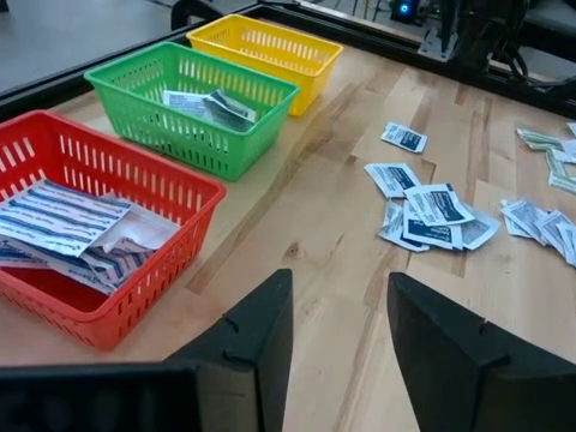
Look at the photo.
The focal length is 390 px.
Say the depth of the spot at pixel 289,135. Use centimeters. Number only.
41.2
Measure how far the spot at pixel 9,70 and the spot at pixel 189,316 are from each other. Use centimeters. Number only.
254.5
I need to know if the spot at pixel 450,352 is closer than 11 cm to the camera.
Yes
